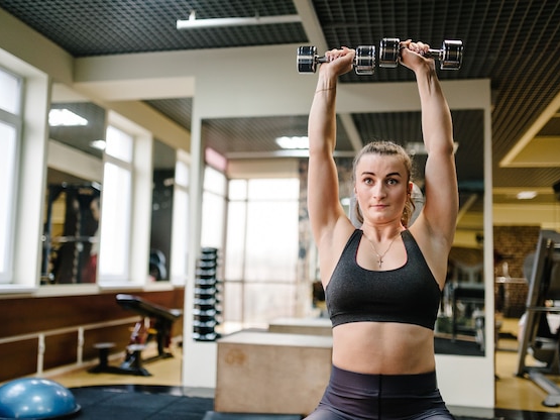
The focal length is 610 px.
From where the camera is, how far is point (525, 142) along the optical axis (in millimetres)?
7663

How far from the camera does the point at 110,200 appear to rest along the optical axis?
6846 millimetres

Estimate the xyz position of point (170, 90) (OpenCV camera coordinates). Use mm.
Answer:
(-1022, -1111, 5690)

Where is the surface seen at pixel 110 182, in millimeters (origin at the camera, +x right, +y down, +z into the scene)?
(-1880, -308, 6780)

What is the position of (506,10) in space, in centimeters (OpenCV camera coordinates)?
(142, -125, 390)

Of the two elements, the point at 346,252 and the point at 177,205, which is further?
the point at 177,205

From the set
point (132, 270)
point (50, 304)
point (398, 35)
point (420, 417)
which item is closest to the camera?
point (420, 417)

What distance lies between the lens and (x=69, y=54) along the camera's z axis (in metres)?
5.47

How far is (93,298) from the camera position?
19.4ft

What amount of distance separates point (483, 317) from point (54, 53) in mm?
4182

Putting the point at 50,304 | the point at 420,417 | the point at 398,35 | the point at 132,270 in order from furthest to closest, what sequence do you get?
the point at 132,270
the point at 50,304
the point at 398,35
the point at 420,417

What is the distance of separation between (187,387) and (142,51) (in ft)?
9.50

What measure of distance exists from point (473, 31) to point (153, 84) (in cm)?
277

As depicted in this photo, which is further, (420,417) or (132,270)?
(132,270)

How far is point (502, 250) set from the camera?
15.1 meters

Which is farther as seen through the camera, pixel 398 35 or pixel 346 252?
pixel 398 35

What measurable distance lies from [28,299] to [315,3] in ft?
10.4

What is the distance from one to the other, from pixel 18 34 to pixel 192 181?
1.77 meters

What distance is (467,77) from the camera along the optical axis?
5012 mm

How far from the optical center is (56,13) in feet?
14.9

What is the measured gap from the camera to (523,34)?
4300 mm

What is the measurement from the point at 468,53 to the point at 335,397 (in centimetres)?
385

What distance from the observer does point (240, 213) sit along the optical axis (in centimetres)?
625
